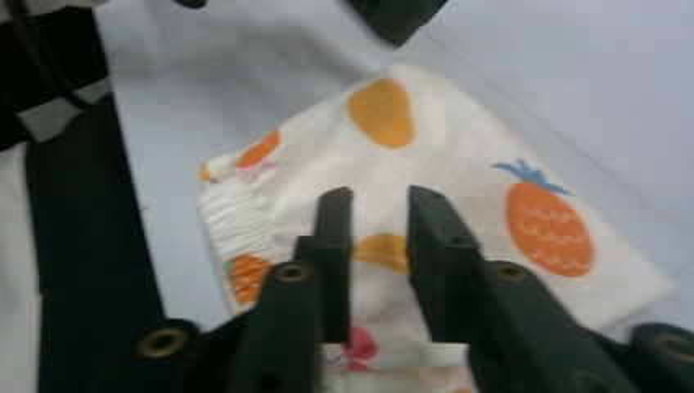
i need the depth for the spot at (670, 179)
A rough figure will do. 6 inches.
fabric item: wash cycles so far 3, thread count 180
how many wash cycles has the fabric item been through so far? 3 wash cycles
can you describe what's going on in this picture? a dark two-fingered gripper is over a white fabric item printed with colourful fruit, including an orange pineapple with blue leaves. the fabric lies on a plain pale surface, with a gathered edge on its left side. there's some black and white material along the left of the view and another dark object poking in at the top.
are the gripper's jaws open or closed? open
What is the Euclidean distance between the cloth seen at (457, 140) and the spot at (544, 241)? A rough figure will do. 2 inches.
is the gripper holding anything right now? it doesn't look like it, the jaws are apart with nothing clearly gripped between them.
